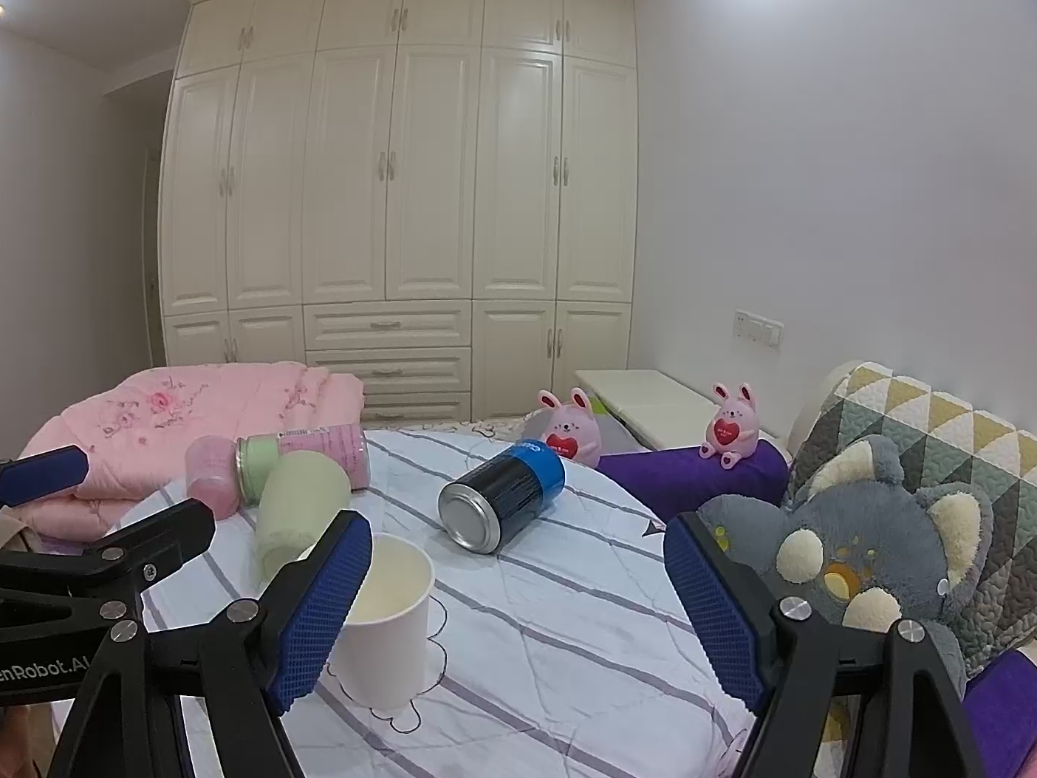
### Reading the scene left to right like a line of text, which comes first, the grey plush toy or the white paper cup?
the white paper cup

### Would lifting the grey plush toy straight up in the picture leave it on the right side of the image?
yes

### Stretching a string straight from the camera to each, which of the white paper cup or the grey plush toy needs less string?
the white paper cup

